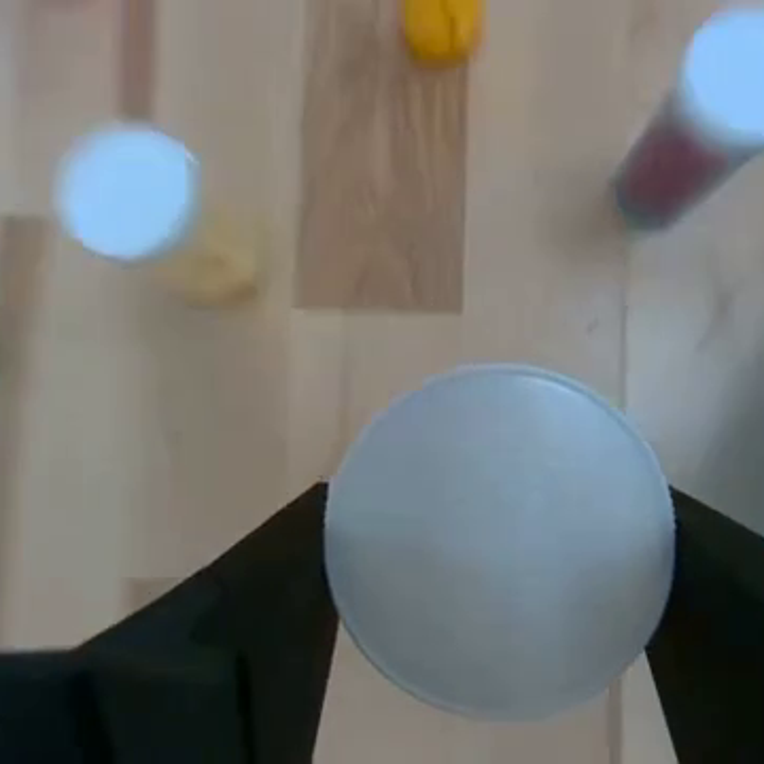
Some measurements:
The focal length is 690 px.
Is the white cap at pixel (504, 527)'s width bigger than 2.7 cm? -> yes
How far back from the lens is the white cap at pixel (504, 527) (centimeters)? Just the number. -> 9.1
